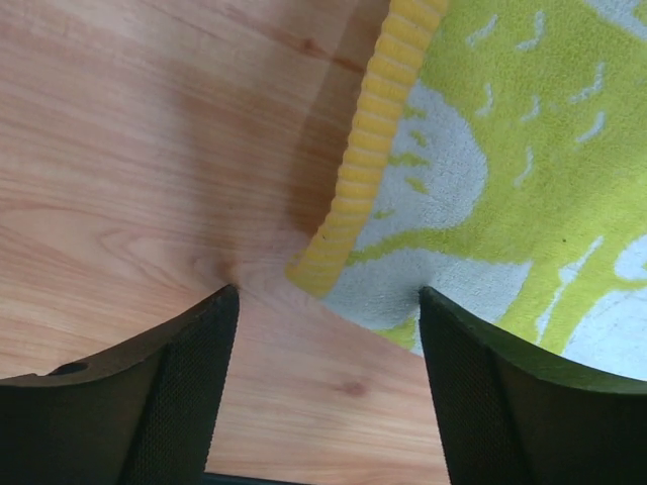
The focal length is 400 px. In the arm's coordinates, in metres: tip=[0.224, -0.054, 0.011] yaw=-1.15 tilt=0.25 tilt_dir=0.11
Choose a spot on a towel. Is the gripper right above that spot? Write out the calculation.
Towel: at (492, 181)
Going straight down, the gripper lands at: (327, 299)
Error right in the picture ~ 0.053 m
Error up in the picture ~ 0.047 m
Picture right, in the arm's axes = (cos(yaw), sin(yaw)) = (cos(-1.15), sin(-1.15)) = (0.408, -0.913)
Picture up, in the arm's axes = (-sin(yaw), cos(yaw)) = (0.913, 0.408)
Move = error right * picture right + error up * picture up = 0.053 * (0.408, -0.913) + 0.047 * (0.913, 0.408) = (0.065, -0.029) m
Goal = tip + move = (0.224, -0.054) + (0.065, -0.029) = (0.289, -0.083) m
Length of the move = sqrt(0.065**2 + (-0.029)**2) = 0.071 m
Lined up (within 0.02 m)? 0.071 >= 0.02, so no
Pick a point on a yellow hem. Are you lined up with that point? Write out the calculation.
Yellow hem: at (409, 25)
Going straight down, the gripper lands at: (327, 299)
Error right in the picture ~ 0.020 m
Error up in the picture ~ 0.092 m
Picture right, in the arm's axes = (cos(yaw), sin(yaw)) = (cos(-1.15), sin(-1.15)) = (0.408, -0.913)
Picture up, in the arm's axes = (-sin(yaw), cos(yaw)) = (0.913, 0.408)
Move = error right * picture right + error up * picture up = 0.020 * (0.408, -0.913) + 0.092 * (0.913, 0.408) = (0.092, 0.019) m
Goal = tip + move = (0.224, -0.054) + (0.092, 0.019) = (0.316, -0.035) m
Length of the move = sqrt(0.092**2 + 0.019**2) = 0.094 m
Lined up (within 0.02 m)? 0.094 >= 0.02, so no
